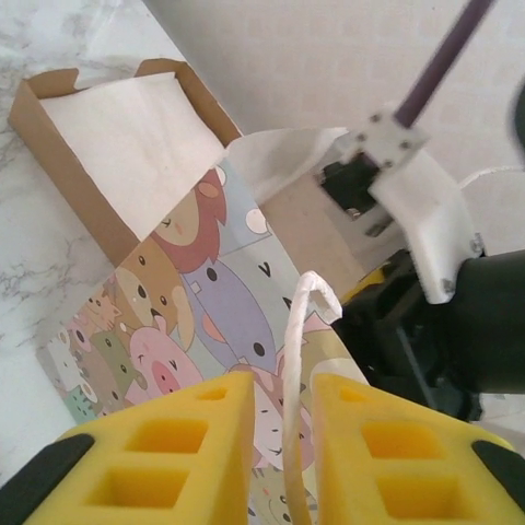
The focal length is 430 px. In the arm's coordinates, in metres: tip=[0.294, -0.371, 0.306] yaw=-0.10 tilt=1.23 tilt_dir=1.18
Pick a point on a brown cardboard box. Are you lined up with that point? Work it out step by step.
Brown cardboard box: at (53, 120)
Where the gripper would land if it went straight down: (6, 498)
Gap right in the image ≈ -0.075 m (measured parallel to the ground, though from here the point appears right of the landing spot)
Gap up in the image ≈ 0.293 m
Image right, in the arm's axes = (cos(yaw), sin(yaw)) = (cos(-0.10), sin(-0.10)) = (0.995, -0.100)
Image up, in the arm's axes = (-sin(yaw), cos(yaw)) = (0.100, 0.995)
Move = gap right × image right + gap up × image up = -0.075 × (0.995, -0.100) + 0.293 × (0.100, 0.995) = (-0.045, 0.299) m
Target = tip + move = (0.294, -0.371) + (-0.045, 0.299) = (0.249, -0.072) m
Length of the move = √((-0.045)² + 0.299²) = 0.302 m
Lined up (within 0.02 m)? 0.302 ≥ 0.02, so no
